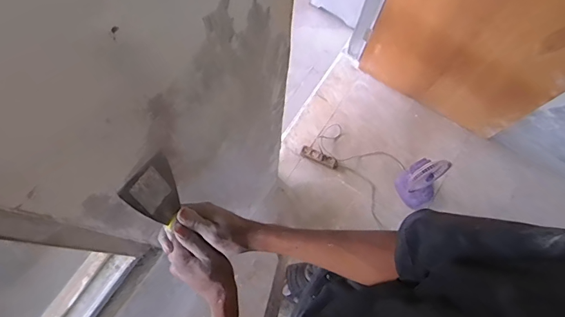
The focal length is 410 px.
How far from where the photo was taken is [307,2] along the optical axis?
202.6 cm

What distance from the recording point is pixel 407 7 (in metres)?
1.435

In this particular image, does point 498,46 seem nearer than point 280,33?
No

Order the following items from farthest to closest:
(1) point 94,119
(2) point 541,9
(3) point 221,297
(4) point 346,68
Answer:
(4) point 346,68 > (2) point 541,9 > (3) point 221,297 > (1) point 94,119

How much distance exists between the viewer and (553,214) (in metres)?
1.835

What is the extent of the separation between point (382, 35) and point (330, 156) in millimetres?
538

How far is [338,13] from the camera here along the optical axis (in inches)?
76.72

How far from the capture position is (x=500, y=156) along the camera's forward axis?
71.16 inches

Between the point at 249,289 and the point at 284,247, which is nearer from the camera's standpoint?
the point at 284,247

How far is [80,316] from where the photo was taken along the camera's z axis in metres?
0.693

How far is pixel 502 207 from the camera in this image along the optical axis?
75.34 inches

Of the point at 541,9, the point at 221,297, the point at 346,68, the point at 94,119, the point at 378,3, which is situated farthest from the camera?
the point at 346,68

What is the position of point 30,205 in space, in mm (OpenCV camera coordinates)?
(-201, 37, 324)

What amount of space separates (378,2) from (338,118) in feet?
1.736

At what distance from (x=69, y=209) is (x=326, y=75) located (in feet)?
5.431

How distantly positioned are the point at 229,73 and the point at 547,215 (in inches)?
73.86

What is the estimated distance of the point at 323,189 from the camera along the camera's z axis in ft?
5.702

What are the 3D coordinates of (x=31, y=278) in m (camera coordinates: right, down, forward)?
(-1.075, 0.516, 1.743)

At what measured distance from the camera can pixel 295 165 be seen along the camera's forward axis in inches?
69.40

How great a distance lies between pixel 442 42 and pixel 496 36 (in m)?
0.192

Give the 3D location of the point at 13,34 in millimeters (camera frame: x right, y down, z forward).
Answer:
(-151, -70, 228)

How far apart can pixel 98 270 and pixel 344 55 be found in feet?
4.977

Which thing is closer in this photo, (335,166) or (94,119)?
(94,119)
